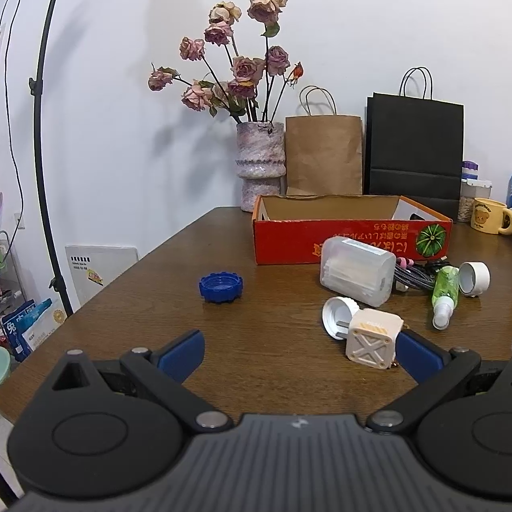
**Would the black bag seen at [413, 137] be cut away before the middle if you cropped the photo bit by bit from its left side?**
no

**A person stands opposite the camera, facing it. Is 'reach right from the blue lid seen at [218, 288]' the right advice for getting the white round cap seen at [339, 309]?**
no

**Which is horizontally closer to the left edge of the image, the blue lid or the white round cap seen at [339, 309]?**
the blue lid

